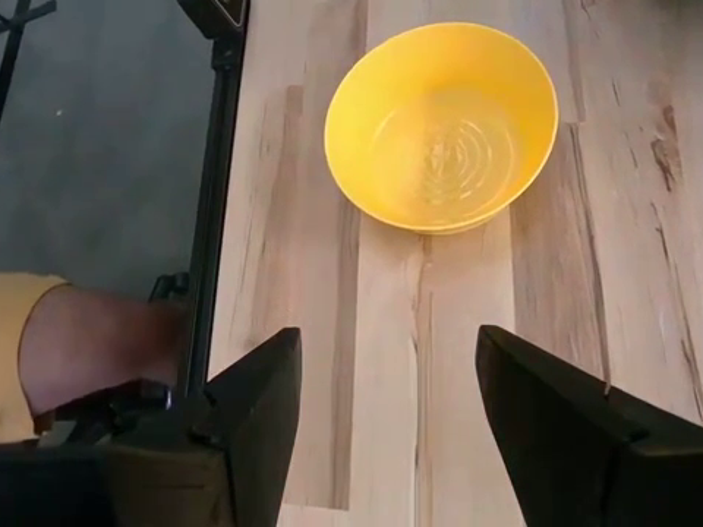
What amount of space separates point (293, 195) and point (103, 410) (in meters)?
1.07

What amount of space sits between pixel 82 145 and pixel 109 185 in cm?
20.7

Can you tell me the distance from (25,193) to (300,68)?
159.5 centimetres

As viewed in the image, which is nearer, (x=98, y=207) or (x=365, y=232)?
(x=365, y=232)

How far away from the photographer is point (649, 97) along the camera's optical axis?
265 mm

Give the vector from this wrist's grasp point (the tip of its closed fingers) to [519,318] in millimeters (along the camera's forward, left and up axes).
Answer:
(145, -80, -11)

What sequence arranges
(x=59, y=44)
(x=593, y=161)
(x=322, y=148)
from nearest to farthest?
(x=593, y=161) < (x=322, y=148) < (x=59, y=44)

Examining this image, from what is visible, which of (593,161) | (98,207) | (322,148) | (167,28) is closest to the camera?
(593,161)

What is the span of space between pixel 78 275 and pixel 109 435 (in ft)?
1.68

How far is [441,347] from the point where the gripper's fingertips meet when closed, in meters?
0.16

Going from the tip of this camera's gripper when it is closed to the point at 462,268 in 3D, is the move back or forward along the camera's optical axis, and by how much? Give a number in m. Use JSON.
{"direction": "forward", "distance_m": 0.160}

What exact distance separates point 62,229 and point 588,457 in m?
1.68

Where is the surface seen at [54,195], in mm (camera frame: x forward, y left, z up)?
(1504, 950, 218)

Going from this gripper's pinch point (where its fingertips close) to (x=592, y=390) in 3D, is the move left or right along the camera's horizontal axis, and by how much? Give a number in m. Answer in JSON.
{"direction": "right", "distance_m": 0.027}

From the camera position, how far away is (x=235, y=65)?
352mm

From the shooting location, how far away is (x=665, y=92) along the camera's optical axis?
0.26 metres

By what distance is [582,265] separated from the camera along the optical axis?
0.827 feet

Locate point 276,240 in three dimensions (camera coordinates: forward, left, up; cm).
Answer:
(30.7, 4.9, 1.5)

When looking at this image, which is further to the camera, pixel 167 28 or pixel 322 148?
pixel 167 28

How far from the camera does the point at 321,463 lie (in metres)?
0.26

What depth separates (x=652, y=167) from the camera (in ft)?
0.84

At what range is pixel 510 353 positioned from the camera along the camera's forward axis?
8.8 centimetres

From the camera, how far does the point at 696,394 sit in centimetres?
22.3

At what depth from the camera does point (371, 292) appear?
280 mm

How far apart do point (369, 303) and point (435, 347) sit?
0.149ft

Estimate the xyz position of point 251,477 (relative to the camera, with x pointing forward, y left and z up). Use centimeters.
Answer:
(6.9, 1.5, -3.1)

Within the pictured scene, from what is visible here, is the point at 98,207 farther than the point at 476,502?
Yes
